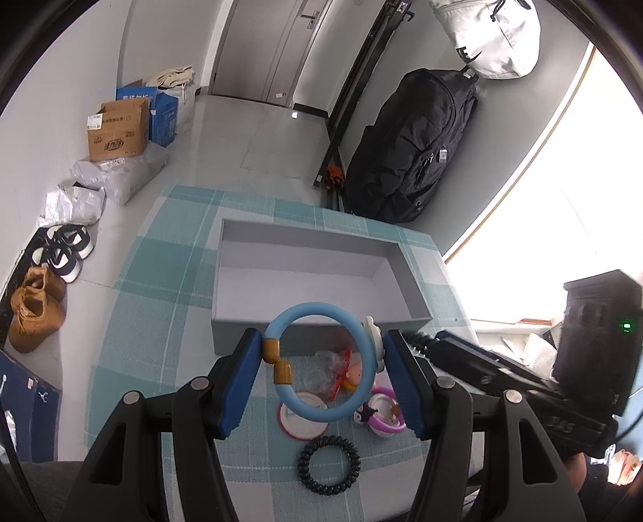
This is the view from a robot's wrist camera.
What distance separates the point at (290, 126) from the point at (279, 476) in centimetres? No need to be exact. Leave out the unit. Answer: 207
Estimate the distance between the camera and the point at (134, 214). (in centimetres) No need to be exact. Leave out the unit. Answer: 72
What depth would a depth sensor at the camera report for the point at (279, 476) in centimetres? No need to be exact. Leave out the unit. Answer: 14
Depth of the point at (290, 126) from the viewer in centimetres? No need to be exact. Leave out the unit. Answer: 171
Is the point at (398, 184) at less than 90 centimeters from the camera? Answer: yes
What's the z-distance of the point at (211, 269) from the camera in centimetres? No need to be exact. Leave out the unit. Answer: 23
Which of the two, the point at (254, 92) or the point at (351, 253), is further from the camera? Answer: point at (254, 92)
